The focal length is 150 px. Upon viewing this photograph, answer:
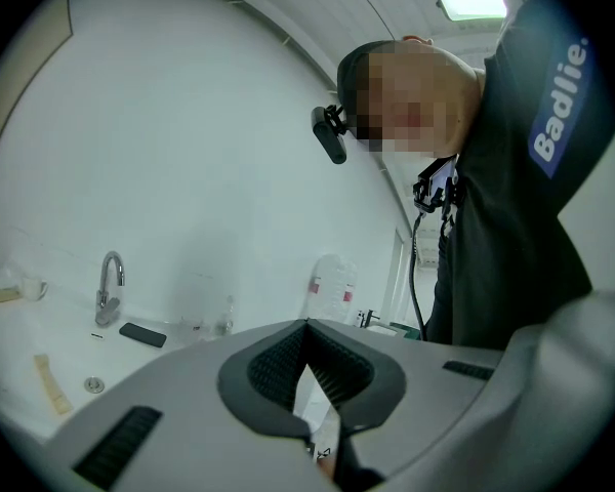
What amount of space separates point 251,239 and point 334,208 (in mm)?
676

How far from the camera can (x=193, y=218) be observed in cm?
50.4

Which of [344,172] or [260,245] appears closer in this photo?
[260,245]

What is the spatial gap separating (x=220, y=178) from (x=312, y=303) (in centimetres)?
82.0

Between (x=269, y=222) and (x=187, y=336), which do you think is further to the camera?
(x=269, y=222)

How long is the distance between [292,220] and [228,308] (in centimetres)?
54.7

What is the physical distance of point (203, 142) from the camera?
0.49m

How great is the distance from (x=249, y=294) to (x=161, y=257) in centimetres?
40.5

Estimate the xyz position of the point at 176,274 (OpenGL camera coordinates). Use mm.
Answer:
(-485, -106, -468)

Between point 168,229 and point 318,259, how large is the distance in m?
0.82

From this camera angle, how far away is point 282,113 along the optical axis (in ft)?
2.43

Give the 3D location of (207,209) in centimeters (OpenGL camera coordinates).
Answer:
(-39.4, 14.4, -54.0)

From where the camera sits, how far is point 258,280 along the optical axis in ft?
2.36

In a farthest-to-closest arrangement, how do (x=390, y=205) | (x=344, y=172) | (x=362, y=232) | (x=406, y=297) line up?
(x=406, y=297), (x=390, y=205), (x=362, y=232), (x=344, y=172)

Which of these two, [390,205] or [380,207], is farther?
[390,205]

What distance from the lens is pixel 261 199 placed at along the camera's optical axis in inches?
27.82

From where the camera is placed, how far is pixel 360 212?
1.41 metres

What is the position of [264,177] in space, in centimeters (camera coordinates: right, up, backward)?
(-20.8, 33.6, -71.0)

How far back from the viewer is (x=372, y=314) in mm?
1668

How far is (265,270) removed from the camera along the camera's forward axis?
0.74m

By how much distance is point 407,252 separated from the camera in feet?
11.32

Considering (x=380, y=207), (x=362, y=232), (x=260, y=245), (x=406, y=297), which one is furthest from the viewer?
(x=406, y=297)

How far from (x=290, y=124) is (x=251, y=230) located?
687 millimetres
